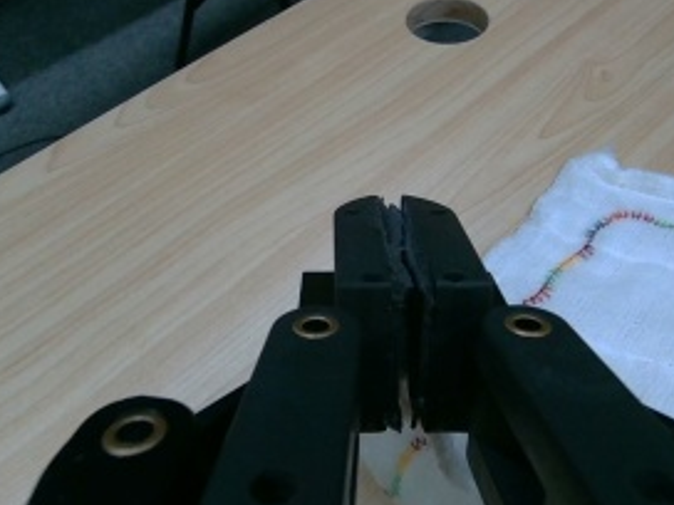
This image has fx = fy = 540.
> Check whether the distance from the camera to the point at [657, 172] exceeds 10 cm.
yes
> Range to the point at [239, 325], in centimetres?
21.7 cm
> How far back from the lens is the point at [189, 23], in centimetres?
125.6 cm
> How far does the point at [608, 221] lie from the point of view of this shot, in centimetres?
22.6 cm
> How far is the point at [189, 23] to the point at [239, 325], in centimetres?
121.7 cm
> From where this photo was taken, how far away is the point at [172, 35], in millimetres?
1518 mm
